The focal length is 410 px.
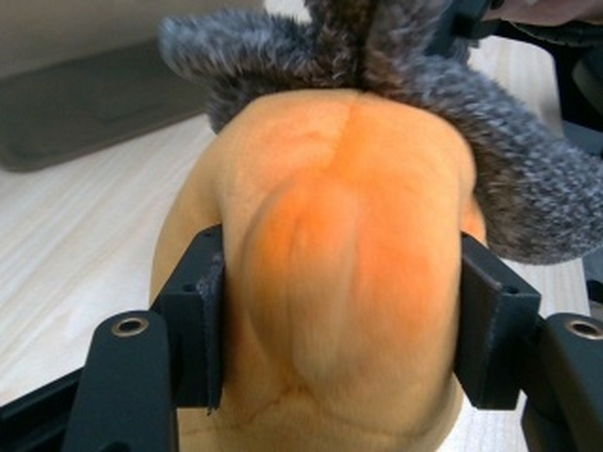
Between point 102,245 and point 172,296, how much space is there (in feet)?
0.588

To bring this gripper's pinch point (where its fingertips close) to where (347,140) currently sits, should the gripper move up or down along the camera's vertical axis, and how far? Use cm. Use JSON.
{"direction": "up", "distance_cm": 2.3}

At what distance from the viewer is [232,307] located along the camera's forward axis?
78 mm

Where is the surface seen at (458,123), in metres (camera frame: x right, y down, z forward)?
(0.039, -0.025, 0.102)

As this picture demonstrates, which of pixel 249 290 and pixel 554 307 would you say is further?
pixel 554 307

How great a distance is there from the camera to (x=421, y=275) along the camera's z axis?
0.071 metres

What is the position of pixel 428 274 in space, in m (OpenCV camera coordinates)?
(0.022, 0.008, 0.072)

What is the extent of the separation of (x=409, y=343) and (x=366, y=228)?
2.1cm

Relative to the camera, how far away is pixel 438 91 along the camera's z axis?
0.320 feet

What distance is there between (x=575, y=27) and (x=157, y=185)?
24.5 centimetres

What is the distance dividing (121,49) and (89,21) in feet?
0.078

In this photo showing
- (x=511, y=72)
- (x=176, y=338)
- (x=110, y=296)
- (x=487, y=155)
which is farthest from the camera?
(x=511, y=72)

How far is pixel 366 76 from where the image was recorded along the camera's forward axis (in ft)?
0.300

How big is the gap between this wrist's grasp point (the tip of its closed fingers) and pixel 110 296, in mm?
144

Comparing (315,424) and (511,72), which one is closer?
(315,424)

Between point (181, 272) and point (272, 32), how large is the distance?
0.067 metres

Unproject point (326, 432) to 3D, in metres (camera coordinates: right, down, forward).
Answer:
(0.005, 0.037, 0.073)

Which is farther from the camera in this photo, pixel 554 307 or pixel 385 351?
pixel 554 307

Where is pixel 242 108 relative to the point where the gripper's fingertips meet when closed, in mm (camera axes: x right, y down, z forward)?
(-25, -40, 2)

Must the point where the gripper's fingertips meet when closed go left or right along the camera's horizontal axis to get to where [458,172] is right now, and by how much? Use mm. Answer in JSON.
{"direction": "right", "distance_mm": 29}

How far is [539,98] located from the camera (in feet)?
1.176

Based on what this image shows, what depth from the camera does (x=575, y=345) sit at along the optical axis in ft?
0.206

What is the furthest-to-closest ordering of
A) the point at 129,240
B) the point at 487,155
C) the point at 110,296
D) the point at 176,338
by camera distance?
the point at 129,240 → the point at 110,296 → the point at 487,155 → the point at 176,338

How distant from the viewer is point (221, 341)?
0.258 feet

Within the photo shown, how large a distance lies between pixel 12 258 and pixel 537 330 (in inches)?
9.57

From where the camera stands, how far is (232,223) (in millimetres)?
81

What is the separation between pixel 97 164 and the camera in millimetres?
264
